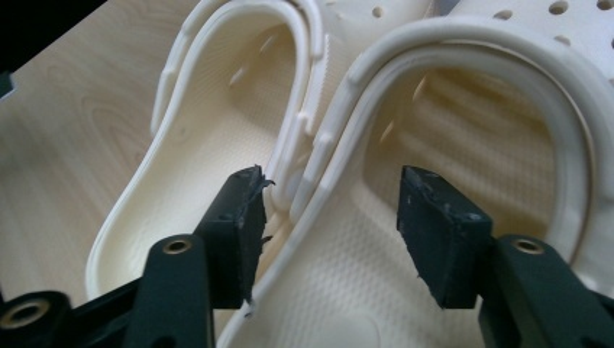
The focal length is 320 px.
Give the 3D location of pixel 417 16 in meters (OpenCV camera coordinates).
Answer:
(0.060, -0.084, 0.168)

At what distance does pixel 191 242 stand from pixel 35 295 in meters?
0.028

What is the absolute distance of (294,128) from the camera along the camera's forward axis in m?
0.116

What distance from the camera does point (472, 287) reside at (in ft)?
0.239

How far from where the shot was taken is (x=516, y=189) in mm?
154

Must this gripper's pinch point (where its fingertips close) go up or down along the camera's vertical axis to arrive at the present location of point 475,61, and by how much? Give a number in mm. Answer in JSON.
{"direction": "up", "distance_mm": 37}

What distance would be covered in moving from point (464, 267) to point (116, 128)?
0.286 metres

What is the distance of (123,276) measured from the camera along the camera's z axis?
141 millimetres

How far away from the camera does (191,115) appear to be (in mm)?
170

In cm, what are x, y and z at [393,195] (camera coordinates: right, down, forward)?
(4.6, 1.1, 16.7)

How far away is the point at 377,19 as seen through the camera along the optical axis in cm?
15.3

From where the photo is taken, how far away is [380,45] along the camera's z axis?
0.096 metres

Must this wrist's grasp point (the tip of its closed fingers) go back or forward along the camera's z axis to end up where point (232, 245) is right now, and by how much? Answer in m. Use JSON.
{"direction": "back", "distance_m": 0.040}

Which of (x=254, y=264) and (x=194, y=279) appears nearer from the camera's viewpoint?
(x=194, y=279)

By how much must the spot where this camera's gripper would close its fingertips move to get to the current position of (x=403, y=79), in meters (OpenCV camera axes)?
(0.022, -0.037, -0.011)

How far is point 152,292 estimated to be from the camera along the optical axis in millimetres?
57

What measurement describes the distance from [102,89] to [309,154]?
28.0 centimetres

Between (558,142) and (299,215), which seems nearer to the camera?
(558,142)

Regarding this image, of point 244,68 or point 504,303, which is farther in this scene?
point 244,68

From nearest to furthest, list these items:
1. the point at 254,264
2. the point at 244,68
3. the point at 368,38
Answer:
the point at 254,264 < the point at 368,38 < the point at 244,68

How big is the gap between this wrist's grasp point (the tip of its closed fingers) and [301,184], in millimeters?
13

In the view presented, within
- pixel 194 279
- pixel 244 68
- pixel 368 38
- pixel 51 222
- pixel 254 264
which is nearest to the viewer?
pixel 194 279

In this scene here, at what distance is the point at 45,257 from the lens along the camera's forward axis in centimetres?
21.9

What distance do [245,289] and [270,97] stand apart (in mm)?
159

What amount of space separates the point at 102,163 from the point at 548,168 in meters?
0.299

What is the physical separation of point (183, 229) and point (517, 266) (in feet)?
0.465

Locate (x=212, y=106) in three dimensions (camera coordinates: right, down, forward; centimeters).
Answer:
(-5.5, -3.9, 18.5)
